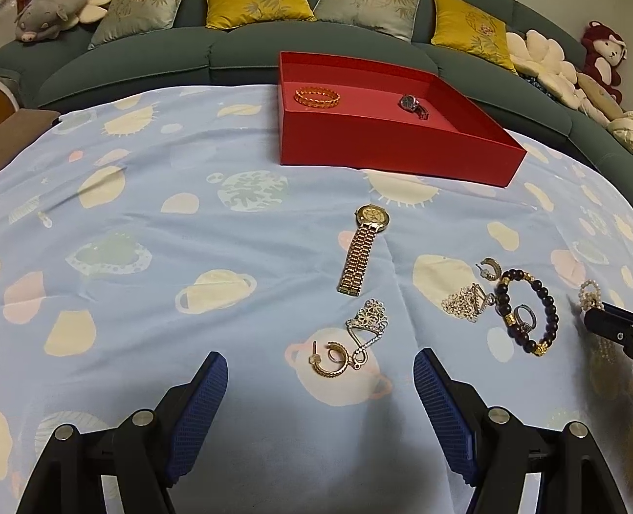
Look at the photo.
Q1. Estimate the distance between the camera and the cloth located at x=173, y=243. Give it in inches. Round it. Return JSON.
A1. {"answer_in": 7}

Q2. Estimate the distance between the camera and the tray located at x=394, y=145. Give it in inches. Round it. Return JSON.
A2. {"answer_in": 9}

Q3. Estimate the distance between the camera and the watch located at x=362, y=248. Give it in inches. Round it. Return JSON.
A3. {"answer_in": 8}

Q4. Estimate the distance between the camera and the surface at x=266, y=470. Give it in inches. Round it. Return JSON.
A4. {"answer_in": 4}

